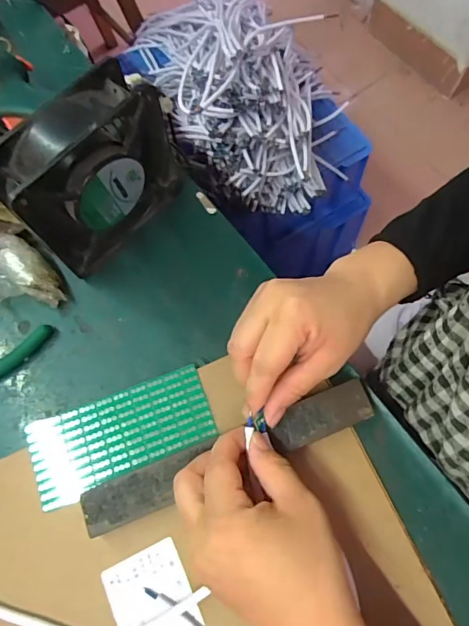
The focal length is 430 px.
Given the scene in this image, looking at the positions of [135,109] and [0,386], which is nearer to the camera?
[135,109]

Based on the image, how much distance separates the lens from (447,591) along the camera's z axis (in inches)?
10.85

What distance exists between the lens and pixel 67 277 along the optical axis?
0.361 meters

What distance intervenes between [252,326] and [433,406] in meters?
0.144

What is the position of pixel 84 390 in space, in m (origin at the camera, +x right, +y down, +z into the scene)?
(-0.114, 0.059, 0.334)

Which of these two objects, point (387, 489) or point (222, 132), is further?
point (222, 132)

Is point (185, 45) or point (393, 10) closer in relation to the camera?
point (185, 45)

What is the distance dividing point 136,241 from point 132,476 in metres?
0.190

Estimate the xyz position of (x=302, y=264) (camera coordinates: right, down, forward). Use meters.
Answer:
(0.150, -0.107, 0.935)

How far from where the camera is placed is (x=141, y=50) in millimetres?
875

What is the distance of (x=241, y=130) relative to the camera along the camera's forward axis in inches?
25.03

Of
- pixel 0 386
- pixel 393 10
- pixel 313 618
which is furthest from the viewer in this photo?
pixel 393 10

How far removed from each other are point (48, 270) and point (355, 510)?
0.294 m

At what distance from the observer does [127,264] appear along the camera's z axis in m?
0.367

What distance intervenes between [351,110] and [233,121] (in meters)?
1.145

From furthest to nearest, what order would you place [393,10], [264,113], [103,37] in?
1. [103,37]
2. [393,10]
3. [264,113]

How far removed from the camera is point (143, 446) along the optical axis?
1.015ft

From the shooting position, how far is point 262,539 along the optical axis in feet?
0.715

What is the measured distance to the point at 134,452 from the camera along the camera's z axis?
307 mm

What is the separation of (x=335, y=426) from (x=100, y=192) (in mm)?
231

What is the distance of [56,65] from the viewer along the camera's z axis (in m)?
0.438

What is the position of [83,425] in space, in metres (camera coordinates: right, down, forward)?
(-0.109, 0.082, 0.318)

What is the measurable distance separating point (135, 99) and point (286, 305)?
160 millimetres
